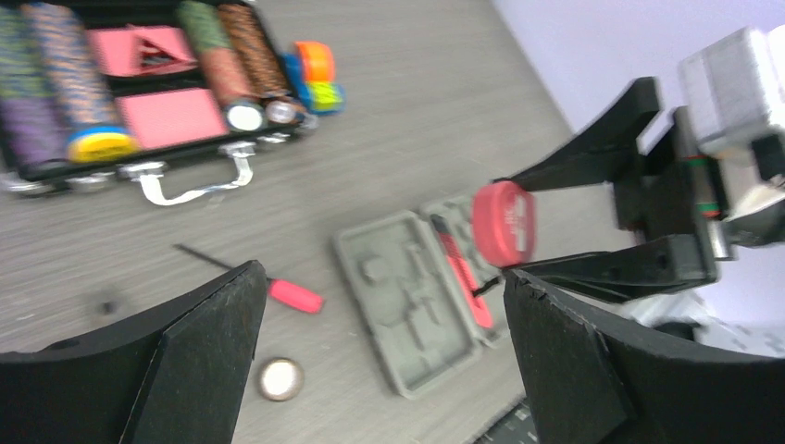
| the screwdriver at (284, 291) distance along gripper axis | 13 cm |
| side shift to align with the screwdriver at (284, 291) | 11 cm left |
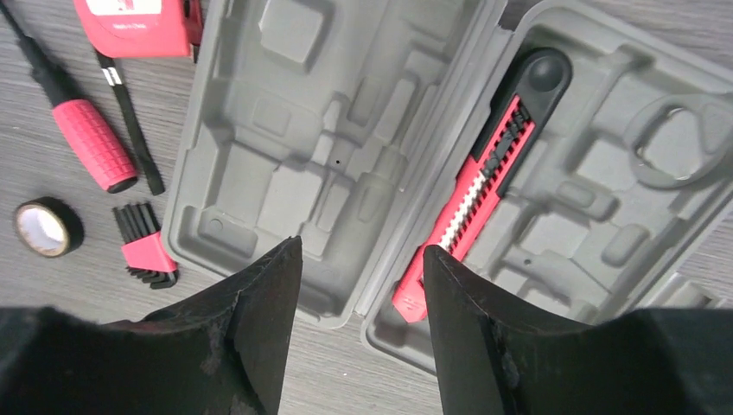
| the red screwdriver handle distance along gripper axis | 9 cm |
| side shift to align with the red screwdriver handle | 16 cm left |
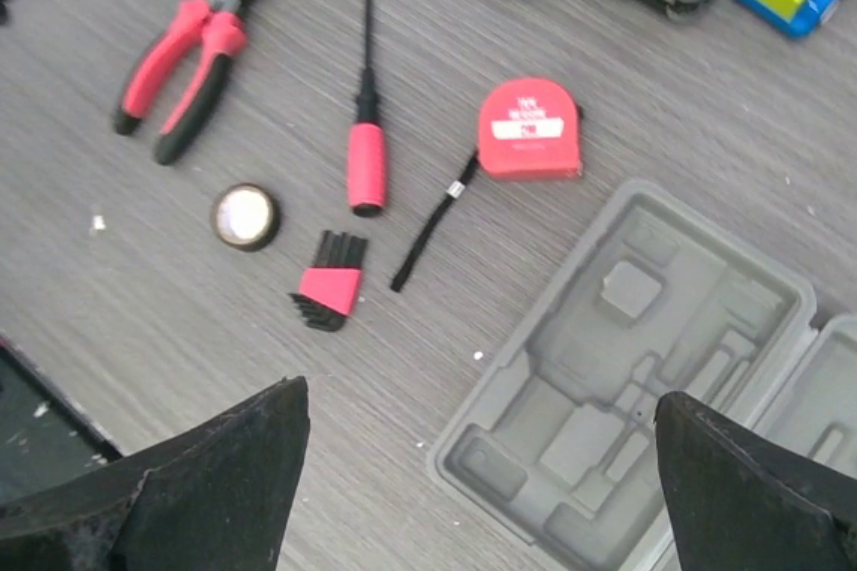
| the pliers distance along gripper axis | 34 cm |
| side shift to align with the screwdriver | 7 cm left |
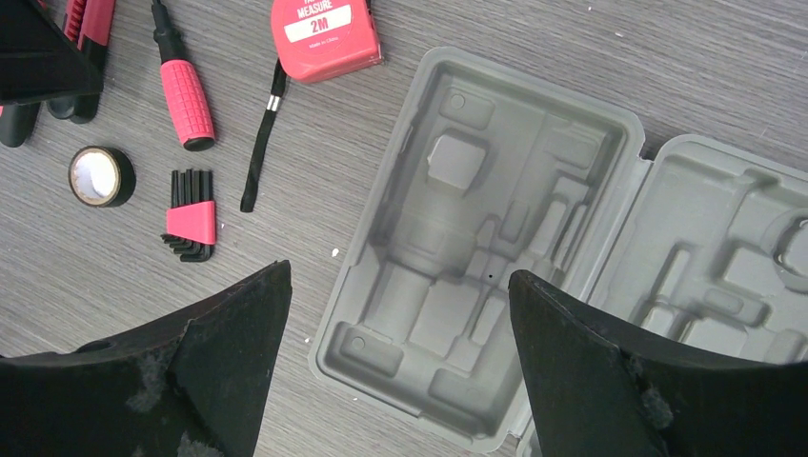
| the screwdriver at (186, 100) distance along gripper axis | 14 cm |
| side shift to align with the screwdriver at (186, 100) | 13 cm left |
